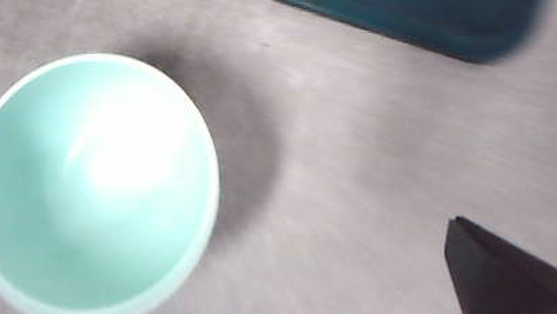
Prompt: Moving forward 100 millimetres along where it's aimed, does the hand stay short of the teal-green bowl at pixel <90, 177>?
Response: yes

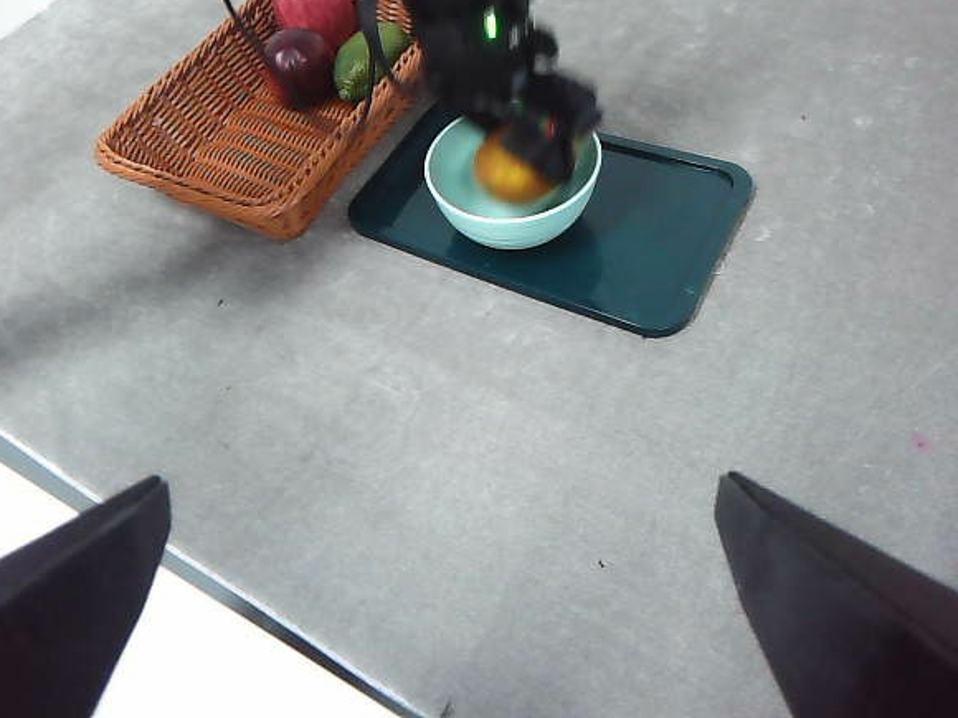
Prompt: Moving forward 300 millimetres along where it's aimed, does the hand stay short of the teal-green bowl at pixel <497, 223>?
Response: yes

